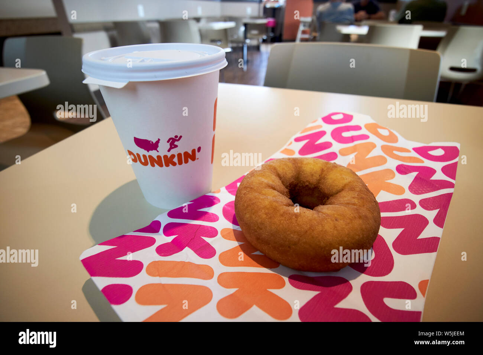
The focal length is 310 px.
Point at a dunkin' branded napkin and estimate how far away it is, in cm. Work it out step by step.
Position in the image: (268, 289)
Edges: (103, 292), (451, 194)
Span in the image = sqrt((451 - 103)^2 + (292 - 194)^2) = 362 px
Physical span: about 22.2 cm
Distance = focal length * physical span / span in the image = 310 * 22.2 / 362 = 19.0 cm
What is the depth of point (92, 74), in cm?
18.8
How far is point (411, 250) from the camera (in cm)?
19.9
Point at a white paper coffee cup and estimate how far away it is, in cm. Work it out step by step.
Position in the image: (163, 113)
Edges: (143, 45), (186, 201)
Span in the image = sqrt((186 - 143)^2 + (201 - 45)^2) = 162 px
Physical span: about 10.5 cm
Distance = focal length * physical span / span in the image = 310 * 10.5 / 162 = 20.1 cm
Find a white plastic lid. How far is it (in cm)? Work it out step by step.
Position in the image: (150, 63)
Edges: (82, 69), (224, 56)
Span in the image = sqrt((224 - 82)^2 + (69 - 56)^2) = 143 px
Physical span: about 8.5 cm
Distance = focal length * physical span / span in the image = 310 * 8.5 / 143 = 18.4 cm
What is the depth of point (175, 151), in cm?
21.0
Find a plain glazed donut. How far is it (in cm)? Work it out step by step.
Position in the image: (314, 216)
Edges: (234, 201), (379, 223)
Span in the image = sqrt((379 - 234)^2 + (223 - 201)^2) = 147 px
Physical span: about 9.0 cm
Distance = focal length * physical span / span in the image = 310 * 9.0 / 147 = 19.0 cm
